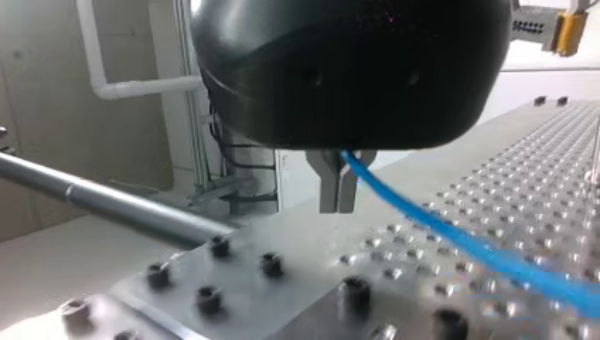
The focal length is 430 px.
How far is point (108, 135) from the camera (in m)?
2.296
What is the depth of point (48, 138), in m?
2.073
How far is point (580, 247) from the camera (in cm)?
17.9
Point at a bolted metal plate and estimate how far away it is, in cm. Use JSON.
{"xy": [505, 180], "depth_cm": 27.2}
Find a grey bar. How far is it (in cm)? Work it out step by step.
Pixel: (106, 201)
Opposite edges: (109, 216), (118, 189)
Size in the image = √((118 − 109)² + (216 − 189)²) = 28 px
Physical size ≈ 2.5 cm
Depth = focal length × physical size ÷ size in the image = 430 × 2.5 ÷ 28 = 38.4 cm
